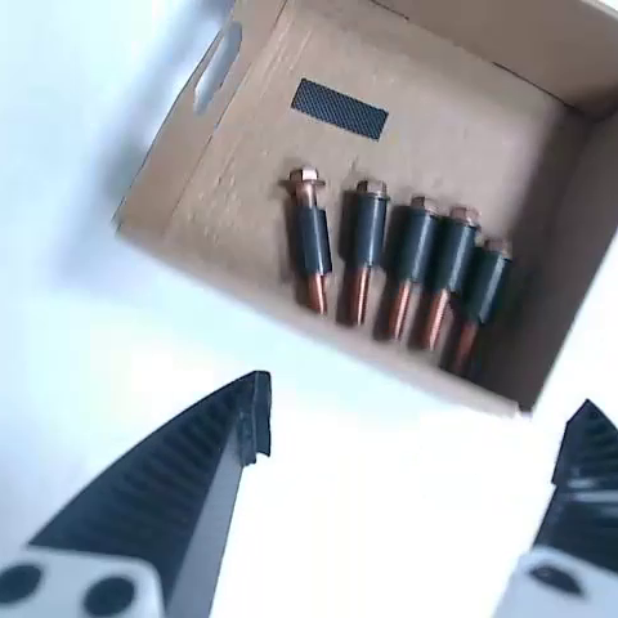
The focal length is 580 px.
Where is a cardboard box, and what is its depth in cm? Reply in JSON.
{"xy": [525, 106], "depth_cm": 30.9}
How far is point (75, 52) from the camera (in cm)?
29.4
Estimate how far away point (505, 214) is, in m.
0.304
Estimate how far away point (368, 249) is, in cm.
28.8
